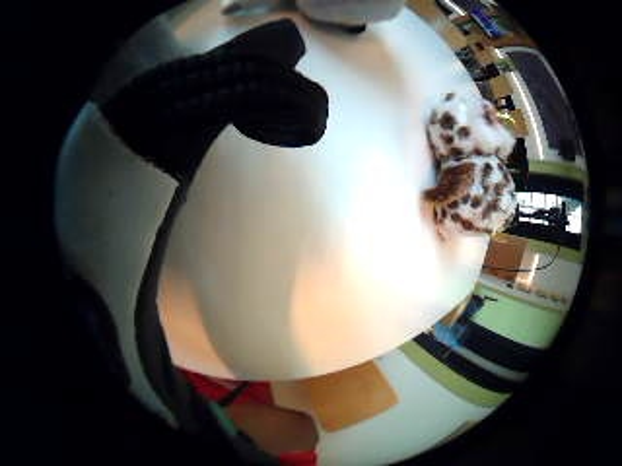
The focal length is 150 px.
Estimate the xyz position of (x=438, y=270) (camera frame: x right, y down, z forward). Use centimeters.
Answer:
(16.7, 6.4, 15.6)

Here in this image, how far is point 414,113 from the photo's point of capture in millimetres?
99

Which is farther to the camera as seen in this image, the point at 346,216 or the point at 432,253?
the point at 432,253

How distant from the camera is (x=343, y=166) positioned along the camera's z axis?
9.0 centimetres

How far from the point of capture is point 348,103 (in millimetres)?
82

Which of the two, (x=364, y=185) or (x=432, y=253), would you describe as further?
(x=432, y=253)

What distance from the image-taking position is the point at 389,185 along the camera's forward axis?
0.343 ft

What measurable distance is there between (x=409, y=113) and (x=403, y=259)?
0.14 meters

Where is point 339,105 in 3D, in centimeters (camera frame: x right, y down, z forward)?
(1.6, -8.0, 8.1)

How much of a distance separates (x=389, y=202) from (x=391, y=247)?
0.04 metres

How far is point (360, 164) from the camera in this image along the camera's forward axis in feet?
0.31

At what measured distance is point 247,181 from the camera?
0.249ft

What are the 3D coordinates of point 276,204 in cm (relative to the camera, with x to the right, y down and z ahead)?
(-2.2, -1.1, 8.3)

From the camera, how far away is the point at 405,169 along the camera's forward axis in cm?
10.6

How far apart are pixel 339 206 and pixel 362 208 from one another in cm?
1.9

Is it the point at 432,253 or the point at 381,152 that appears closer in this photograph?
the point at 381,152

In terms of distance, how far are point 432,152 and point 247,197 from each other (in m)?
0.17

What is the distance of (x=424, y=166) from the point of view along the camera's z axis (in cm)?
11.2

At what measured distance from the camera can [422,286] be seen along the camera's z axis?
150 millimetres

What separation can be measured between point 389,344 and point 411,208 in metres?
0.19
